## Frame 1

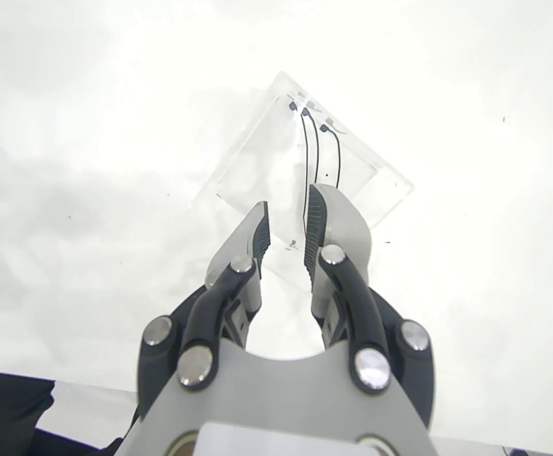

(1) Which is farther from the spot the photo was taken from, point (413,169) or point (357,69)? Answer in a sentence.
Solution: Out of point (413,169) and point (357,69), the one further from the camera is point (413,169).
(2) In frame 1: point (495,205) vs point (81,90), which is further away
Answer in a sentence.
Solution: Measured from the camera, the farther of point (495,205) and point (81,90) is point (495,205).
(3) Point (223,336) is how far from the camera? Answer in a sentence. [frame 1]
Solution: Relative to the camera, point (223,336) sits at a depth of 0.072 m.
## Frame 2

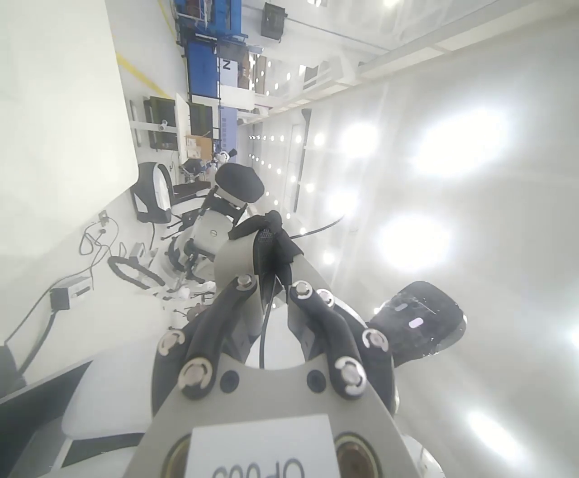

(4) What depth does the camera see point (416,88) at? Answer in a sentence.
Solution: Point (416,88) lies at roughly 3.476 m from the camera.
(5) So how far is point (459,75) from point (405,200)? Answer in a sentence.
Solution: The straight-line distance between point (459,75) and point (405,200) is 1.882 m.
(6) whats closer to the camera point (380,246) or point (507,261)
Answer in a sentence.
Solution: From the camera's viewpoint, the closer of point (380,246) and point (507,261) is point (507,261).
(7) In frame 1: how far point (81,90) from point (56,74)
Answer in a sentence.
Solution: From point (81,90) to point (56,74) it is 0.015 m.
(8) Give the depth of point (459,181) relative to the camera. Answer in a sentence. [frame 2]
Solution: Point (459,181) sits 3.016 m from the camera.
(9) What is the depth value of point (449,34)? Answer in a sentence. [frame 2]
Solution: The camera's distance to point (449,34) comes out to 2.815 m.
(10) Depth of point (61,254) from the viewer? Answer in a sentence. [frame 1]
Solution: Seen from the camera, point (61,254) lies at a depth of 0.194 m.
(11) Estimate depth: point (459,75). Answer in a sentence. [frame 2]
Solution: The camera depth at point (459,75) is 2.959 m.
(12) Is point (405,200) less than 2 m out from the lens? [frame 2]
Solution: no
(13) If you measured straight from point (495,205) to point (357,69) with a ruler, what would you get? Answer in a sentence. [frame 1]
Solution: Between point (495,205) and point (357,69), the distance is 0.142 m.
